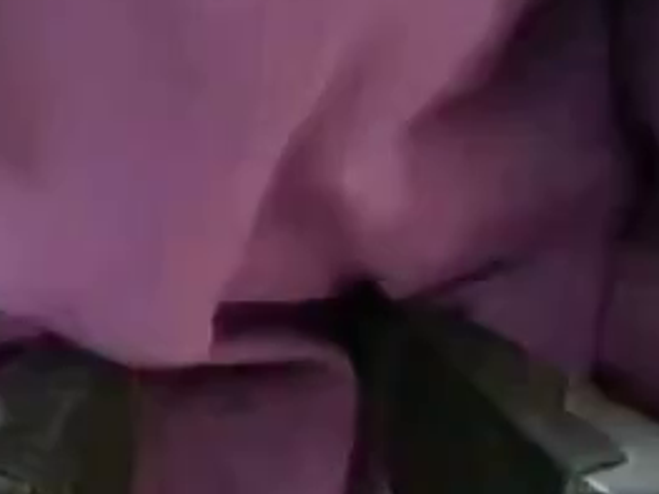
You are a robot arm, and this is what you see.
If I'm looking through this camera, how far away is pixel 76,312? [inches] ~3.3 inches
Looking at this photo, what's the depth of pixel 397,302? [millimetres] ~98 millimetres
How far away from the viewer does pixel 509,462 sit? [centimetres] ~7.2 centimetres
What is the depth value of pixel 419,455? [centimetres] ~9.0 centimetres
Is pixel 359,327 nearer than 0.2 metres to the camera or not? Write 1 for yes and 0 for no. 1
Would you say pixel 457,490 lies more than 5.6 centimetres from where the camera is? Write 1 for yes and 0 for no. 1
